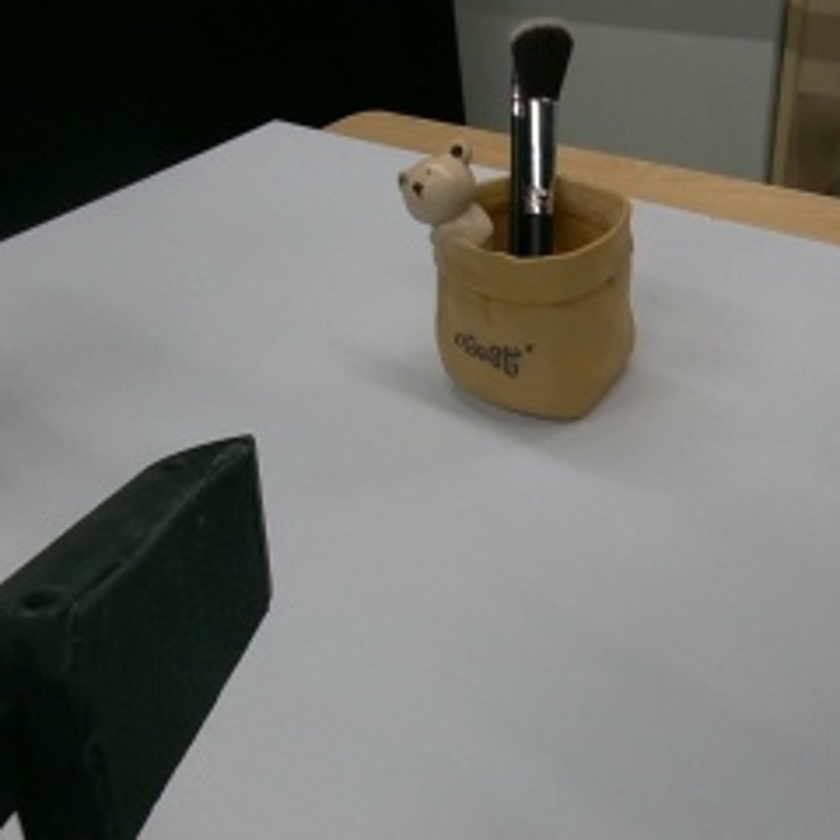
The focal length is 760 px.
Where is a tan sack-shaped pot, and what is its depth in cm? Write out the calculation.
Pixel: (533, 323)
Edges: (439, 299), (628, 299)
Size in pixels = 628 − 439 = 189 px
Actual size ≈ 7.4 cm
Depth = focal length × actual size / size in pixels = 760 × 7.4 / 189 = 29.8 cm
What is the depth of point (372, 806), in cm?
20.4
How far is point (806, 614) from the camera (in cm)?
23.6
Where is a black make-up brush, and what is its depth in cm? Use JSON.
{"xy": [540, 40], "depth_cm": 29.8}
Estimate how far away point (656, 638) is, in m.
0.23
